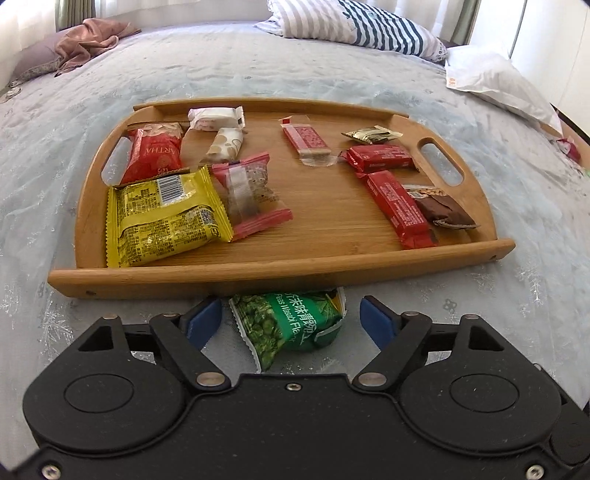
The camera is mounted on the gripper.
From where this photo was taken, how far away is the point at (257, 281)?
About 152 millimeters.

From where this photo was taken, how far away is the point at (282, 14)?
About 829 millimeters.

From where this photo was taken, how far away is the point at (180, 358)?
About 67 millimeters.

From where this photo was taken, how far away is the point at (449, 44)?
About 1279 millimeters.

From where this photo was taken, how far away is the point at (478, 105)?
About 645 millimeters.

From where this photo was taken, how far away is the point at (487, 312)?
About 176 millimeters.

